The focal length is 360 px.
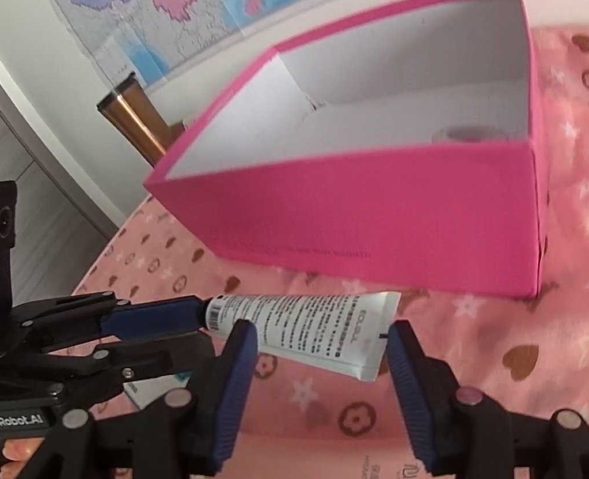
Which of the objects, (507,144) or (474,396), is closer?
(474,396)

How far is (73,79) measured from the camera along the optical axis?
0.778m

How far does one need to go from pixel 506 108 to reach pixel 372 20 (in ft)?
0.518

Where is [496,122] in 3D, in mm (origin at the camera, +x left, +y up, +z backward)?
(-168, 99, -251)

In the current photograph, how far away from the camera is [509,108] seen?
0.824 feet

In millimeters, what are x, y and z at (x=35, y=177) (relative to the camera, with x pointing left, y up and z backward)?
(1075, 254, -1158)

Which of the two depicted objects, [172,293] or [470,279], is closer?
[470,279]

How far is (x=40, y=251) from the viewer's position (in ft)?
3.943

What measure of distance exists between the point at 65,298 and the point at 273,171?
15.5cm

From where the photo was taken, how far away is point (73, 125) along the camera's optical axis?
3.347 feet

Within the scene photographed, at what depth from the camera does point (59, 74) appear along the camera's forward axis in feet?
2.605

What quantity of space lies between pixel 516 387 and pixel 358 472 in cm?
8.4

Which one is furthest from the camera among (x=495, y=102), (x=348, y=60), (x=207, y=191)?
(x=348, y=60)

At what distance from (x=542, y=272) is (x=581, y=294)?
0.028 m

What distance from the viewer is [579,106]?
21.8cm

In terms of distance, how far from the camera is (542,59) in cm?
23.8

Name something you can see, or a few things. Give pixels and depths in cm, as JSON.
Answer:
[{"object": "small roll", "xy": [469, 133], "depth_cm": 25.2}, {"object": "tube", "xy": [311, 329], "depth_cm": 13.5}, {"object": "copper tumbler", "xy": [132, 121], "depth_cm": 51.2}]

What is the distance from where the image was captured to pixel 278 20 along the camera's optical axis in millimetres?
393
